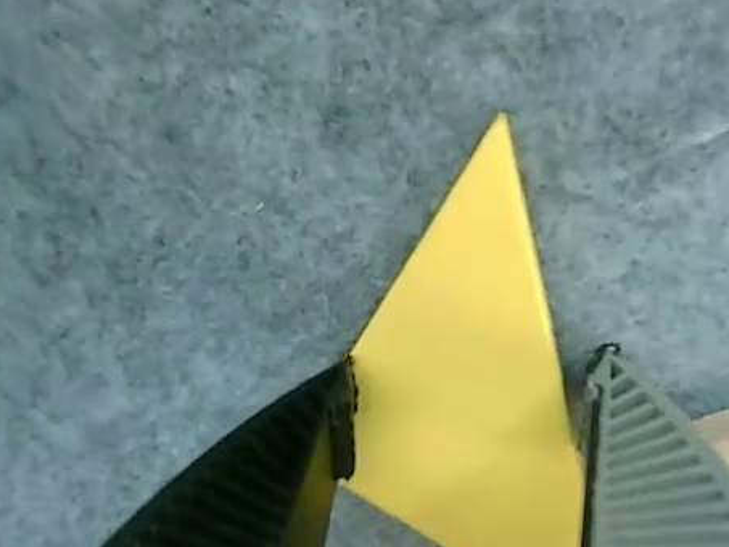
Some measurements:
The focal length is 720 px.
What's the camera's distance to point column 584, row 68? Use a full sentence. Looking through the camera, point column 584, row 68 is about 10.9 centimeters away.
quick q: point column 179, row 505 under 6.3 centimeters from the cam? no
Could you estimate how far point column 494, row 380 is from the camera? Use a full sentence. Point column 494, row 380 has a depth from the camera of 12.2 centimeters.
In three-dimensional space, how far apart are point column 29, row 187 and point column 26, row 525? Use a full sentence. The real-world distance between point column 29, row 187 and point column 26, row 525 is approximately 6.9 centimeters.
